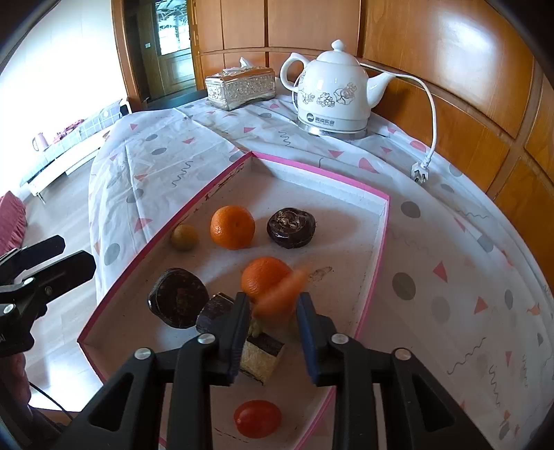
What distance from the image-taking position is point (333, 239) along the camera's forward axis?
20.8 cm

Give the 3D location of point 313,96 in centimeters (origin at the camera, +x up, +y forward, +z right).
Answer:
(25.7, 30.8, 7.3)

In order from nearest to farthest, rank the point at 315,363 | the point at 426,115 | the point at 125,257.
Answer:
the point at 315,363 → the point at 125,257 → the point at 426,115

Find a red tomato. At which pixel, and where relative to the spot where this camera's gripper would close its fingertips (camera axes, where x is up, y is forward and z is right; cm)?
(257, 418), offset (-7.2, -3.1, -1.0)

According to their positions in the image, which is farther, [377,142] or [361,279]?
[377,142]

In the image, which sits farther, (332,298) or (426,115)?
(426,115)

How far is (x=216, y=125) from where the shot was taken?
40.3 centimetres

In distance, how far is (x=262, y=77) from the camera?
447 mm

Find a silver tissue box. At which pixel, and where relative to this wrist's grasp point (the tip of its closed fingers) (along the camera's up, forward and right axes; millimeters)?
[241,87], offset (434, 310, -81)

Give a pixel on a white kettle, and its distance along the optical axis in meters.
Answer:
(332, 93), 0.288 meters

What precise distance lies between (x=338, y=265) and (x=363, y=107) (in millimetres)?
306

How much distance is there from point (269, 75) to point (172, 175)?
1.361ft

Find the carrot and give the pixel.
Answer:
[282,291]

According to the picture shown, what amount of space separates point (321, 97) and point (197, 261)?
32.8 cm

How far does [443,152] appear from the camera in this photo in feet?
0.955

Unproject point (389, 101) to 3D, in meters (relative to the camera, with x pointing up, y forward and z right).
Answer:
(0.301, 0.333, 0.251)

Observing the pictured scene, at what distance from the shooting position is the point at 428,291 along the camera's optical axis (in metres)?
0.173

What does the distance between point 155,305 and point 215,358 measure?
0.294ft

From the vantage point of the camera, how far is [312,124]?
0.356 metres

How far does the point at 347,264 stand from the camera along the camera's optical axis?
7.48 inches

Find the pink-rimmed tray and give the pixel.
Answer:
(381, 242)

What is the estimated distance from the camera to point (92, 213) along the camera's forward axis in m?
0.280
